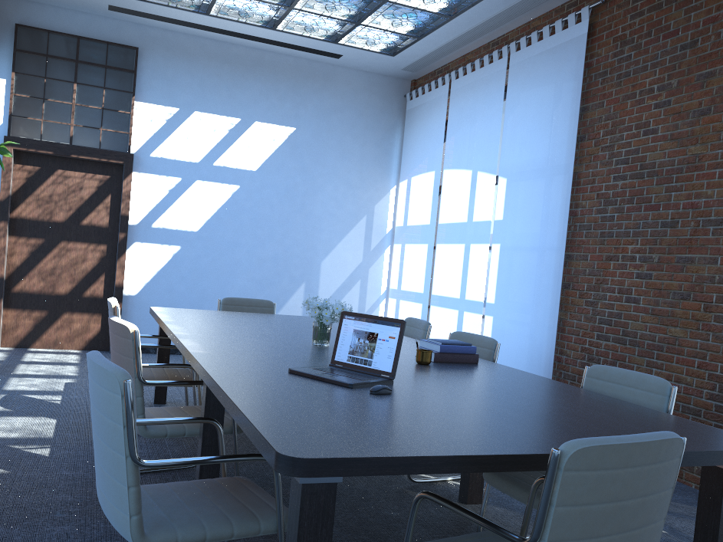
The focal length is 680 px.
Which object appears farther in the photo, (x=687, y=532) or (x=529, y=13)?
(x=529, y=13)

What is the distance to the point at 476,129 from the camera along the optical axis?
303 inches

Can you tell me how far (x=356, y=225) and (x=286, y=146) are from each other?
4.72 feet

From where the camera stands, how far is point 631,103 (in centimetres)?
557

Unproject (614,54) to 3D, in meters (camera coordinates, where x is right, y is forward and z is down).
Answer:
(2.14, 5.81, -1.83)

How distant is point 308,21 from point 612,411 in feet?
20.4

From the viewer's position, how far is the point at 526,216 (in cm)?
665

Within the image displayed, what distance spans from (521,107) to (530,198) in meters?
0.98

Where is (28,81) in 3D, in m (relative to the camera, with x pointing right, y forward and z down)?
(-3.81, 7.88, -2.17)

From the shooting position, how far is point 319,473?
1.70 m

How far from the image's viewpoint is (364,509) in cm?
364

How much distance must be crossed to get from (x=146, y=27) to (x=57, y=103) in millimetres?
1417

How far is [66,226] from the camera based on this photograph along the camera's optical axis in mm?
8160

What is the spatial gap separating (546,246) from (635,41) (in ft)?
6.09

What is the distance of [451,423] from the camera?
2.25 metres

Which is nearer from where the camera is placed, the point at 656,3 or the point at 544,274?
the point at 656,3

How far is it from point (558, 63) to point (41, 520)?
5595 mm

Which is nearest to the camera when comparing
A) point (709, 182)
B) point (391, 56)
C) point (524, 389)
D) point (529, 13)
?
point (524, 389)

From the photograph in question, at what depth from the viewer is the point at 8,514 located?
3.16m

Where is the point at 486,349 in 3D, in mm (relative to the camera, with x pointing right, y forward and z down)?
(827, 4477, 518)

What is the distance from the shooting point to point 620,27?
5.77 m

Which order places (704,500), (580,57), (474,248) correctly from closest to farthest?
(704,500) < (580,57) < (474,248)

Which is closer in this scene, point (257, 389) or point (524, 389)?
point (257, 389)
